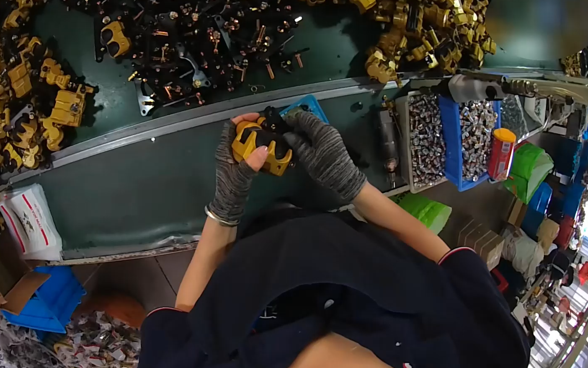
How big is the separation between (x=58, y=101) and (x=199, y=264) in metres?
0.441

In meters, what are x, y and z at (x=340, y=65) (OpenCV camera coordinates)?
(0.113, -0.268, 0.540)

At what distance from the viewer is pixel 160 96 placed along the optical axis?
44.9 cm

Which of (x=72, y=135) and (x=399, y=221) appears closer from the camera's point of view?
(x=399, y=221)

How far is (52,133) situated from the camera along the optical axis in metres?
0.362

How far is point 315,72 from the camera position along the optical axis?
0.529 metres

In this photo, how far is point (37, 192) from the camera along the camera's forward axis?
16.39 inches

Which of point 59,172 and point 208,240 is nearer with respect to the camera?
point 208,240

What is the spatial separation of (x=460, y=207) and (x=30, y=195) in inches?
96.36

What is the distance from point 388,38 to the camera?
497mm

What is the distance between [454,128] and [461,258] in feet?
1.127

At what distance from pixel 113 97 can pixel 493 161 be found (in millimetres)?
910

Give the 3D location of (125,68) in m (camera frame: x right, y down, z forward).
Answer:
(-0.353, -0.243, 0.419)

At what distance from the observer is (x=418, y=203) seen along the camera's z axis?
0.897m

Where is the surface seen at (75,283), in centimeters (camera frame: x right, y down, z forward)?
(-92.2, 47.0, 75.3)

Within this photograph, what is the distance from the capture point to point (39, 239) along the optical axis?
43.9cm

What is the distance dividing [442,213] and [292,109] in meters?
0.696

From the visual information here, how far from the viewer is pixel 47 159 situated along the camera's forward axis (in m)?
0.407

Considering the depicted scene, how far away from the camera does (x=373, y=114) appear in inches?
23.12

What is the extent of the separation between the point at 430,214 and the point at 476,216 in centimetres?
127.2
